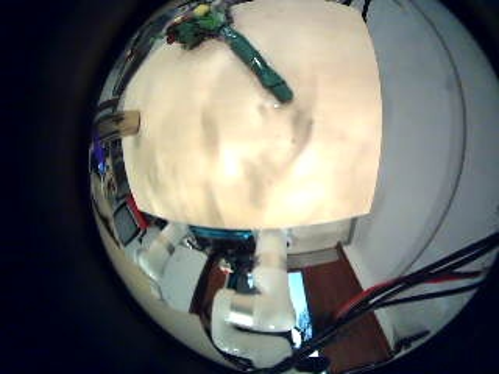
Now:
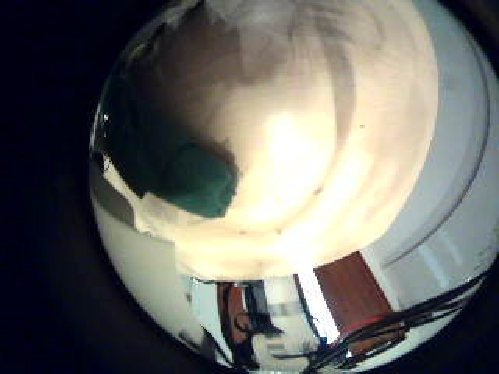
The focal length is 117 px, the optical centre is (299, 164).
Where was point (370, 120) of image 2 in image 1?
[323, 106]
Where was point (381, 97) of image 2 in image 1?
[327, 100]
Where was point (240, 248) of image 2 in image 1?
[270, 152]
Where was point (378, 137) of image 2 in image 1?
[327, 111]
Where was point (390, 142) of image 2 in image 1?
[334, 114]
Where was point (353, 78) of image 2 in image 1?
[317, 95]
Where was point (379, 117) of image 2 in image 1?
[327, 105]
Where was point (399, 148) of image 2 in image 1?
[341, 118]
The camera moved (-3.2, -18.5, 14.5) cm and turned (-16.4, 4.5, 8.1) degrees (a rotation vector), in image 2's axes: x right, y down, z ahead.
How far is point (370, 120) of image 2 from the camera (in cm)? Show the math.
Same point in image 1: (323, 106)
Lens distortion: too large to triangulate
Depth ≈ 6.6 cm
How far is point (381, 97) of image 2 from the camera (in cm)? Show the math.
Same point in image 1: (327, 100)
Lens distortion: too large to triangulate
Depth ≈ 5.9 cm
